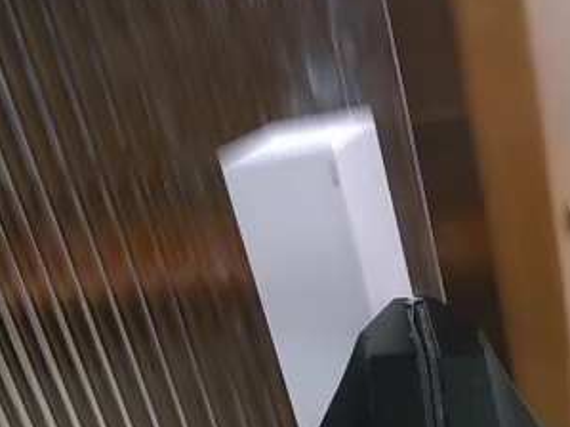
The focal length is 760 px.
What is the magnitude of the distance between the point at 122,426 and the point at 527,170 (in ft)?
0.319

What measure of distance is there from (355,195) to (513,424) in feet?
0.142

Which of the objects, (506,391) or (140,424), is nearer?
(506,391)

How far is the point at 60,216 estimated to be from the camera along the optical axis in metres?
0.144

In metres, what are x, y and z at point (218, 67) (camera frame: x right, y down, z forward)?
(-0.010, -0.023, 0.122)

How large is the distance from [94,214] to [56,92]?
2.2 centimetres

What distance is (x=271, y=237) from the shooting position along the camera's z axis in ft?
0.367

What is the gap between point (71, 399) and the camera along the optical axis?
15.7 centimetres

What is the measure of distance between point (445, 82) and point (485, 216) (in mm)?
20

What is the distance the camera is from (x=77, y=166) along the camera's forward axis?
0.138 m

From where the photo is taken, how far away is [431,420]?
0.074 meters

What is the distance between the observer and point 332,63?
11.5cm

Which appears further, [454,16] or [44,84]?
[44,84]

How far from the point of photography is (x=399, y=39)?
0.360ft

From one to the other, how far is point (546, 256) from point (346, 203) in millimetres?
32

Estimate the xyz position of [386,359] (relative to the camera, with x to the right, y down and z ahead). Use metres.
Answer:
(0.011, 0.016, 0.082)

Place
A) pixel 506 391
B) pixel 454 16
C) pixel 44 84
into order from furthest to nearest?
pixel 44 84, pixel 454 16, pixel 506 391

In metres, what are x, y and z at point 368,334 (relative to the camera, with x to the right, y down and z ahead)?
(0.010, 0.014, 0.088)

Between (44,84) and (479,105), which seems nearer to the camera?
(479,105)

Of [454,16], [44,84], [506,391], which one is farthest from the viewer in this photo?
[44,84]

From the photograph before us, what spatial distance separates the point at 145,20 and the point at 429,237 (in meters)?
0.057

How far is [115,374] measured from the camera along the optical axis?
0.151 metres

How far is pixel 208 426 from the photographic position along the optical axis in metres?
0.149
